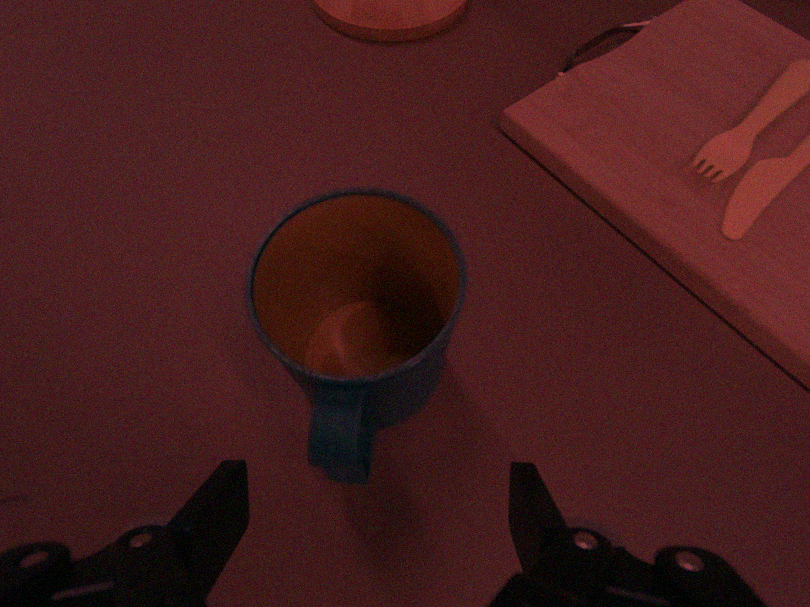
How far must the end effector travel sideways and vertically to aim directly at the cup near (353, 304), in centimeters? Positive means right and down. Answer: (-2.2, -5.4)
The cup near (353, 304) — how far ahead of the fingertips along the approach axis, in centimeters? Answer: 12.4
